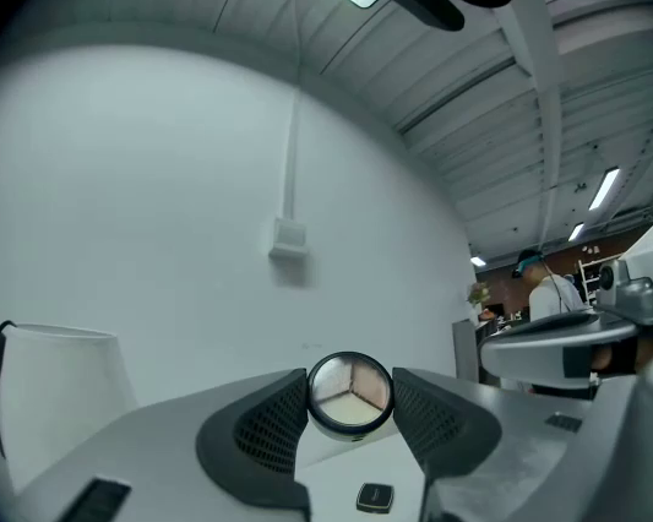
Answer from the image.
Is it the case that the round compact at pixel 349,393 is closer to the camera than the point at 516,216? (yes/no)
Yes.
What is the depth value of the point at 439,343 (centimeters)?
78.7 cm.
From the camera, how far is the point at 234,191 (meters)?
0.447 m.
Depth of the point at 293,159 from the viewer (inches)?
23.1 in.
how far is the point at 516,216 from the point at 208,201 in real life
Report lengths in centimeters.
409.6 cm.
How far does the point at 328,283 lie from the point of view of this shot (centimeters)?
52.3 cm.
